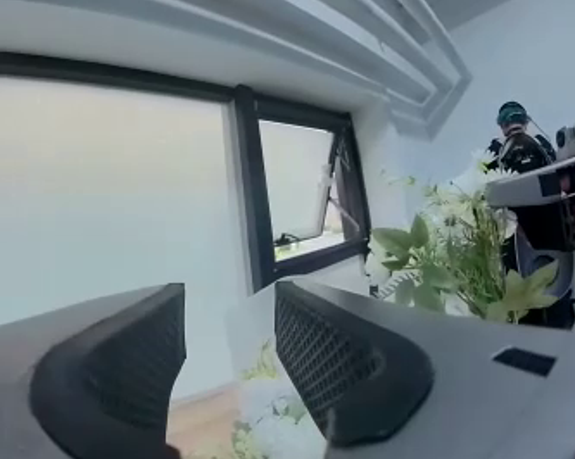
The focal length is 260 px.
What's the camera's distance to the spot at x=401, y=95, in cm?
183.2 centimeters

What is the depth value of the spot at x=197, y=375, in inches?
40.6 inches

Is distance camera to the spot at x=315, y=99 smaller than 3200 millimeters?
Yes

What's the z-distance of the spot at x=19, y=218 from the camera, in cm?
56.4 centimeters

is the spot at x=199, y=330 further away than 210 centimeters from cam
No

